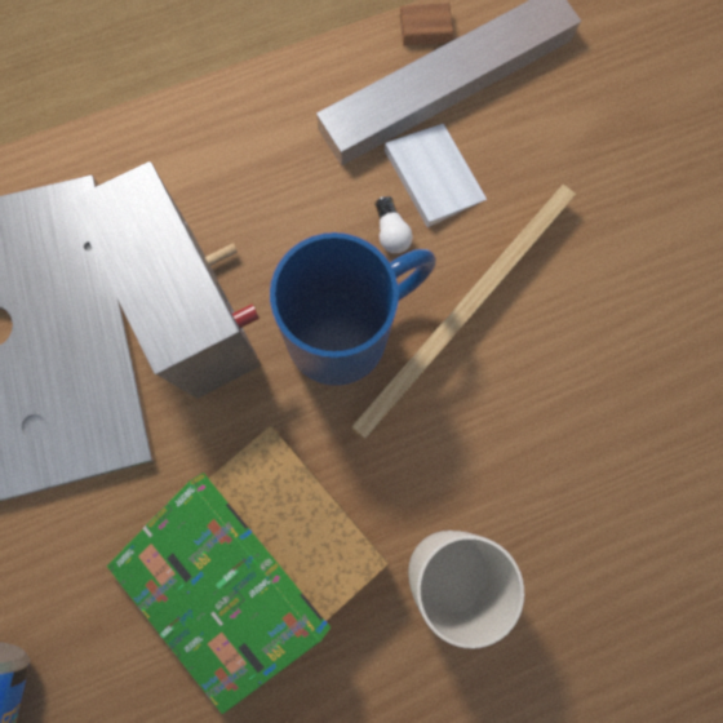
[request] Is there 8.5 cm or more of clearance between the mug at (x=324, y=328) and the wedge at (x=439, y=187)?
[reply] No
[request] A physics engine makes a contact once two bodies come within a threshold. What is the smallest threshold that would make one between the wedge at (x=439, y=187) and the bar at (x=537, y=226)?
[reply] 3.6 cm
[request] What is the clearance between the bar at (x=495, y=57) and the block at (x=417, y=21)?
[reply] 1.1 cm
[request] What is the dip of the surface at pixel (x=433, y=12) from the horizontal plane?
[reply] 0°
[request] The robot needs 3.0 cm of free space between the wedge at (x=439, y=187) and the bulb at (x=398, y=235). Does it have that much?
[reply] No
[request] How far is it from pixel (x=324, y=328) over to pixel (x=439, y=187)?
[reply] 13.4 cm
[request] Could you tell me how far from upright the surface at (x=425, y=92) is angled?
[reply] 90°
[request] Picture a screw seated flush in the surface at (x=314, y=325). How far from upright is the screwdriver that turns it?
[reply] 0°
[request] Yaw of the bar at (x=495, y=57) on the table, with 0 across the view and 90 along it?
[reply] 31°
